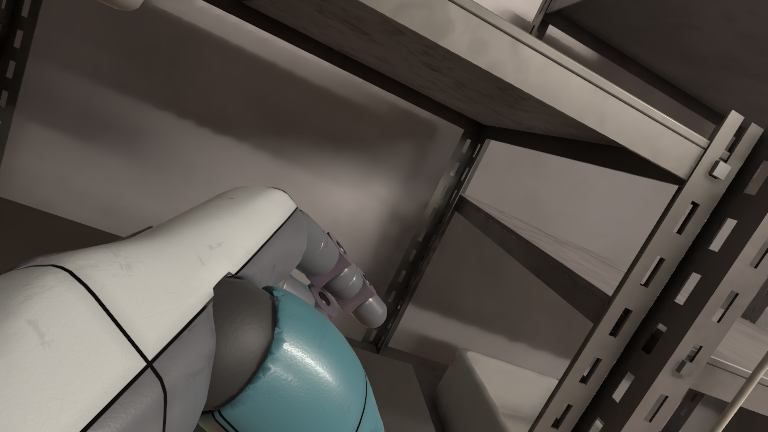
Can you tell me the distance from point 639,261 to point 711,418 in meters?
1.441

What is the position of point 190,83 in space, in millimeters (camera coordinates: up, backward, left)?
(262, -798, 383)

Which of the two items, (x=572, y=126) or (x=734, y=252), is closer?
(x=734, y=252)

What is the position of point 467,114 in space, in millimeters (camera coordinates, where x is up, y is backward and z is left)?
(189, -751, -155)

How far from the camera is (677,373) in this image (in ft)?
1.078

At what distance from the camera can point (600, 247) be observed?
1057mm

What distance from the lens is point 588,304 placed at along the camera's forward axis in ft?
1.381

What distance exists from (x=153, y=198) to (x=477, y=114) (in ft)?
2.220

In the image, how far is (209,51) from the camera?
2.583 feet

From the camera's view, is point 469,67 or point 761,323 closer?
point 469,67

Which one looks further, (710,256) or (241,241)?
(710,256)

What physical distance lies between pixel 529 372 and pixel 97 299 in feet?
3.015

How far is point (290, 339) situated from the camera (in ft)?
0.306

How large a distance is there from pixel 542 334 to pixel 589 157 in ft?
2.532

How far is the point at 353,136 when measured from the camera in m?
0.876

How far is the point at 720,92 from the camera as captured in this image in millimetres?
817

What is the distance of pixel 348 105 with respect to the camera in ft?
2.811

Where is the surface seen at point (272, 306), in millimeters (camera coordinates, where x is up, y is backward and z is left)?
(-22, -98, 27)

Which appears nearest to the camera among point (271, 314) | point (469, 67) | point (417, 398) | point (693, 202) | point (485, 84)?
point (271, 314)

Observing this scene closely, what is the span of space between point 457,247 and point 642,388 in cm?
66.1

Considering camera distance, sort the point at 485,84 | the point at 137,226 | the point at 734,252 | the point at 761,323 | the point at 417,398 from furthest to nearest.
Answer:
the point at 761,323, the point at 137,226, the point at 417,398, the point at 485,84, the point at 734,252

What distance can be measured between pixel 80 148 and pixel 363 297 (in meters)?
0.842

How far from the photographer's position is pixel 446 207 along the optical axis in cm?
81.6
